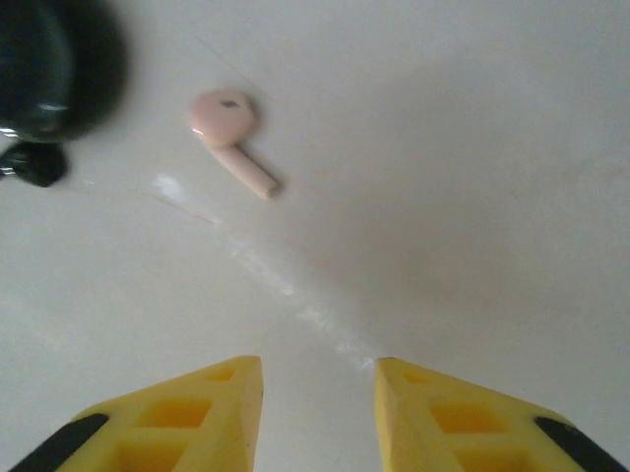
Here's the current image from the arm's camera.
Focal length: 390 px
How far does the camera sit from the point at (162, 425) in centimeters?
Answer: 7.0 centimetres
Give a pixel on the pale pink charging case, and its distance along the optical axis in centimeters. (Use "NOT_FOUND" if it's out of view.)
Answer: NOT_FOUND
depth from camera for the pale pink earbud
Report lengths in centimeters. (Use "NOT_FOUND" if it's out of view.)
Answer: 10.9 centimetres
